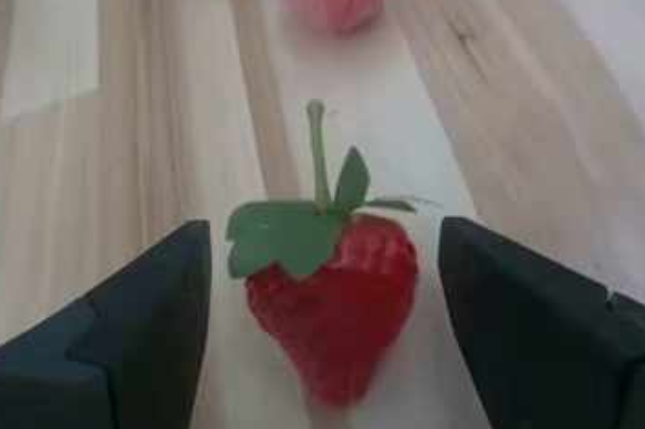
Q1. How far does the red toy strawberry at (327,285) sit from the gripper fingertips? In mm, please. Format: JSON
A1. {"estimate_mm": 11}

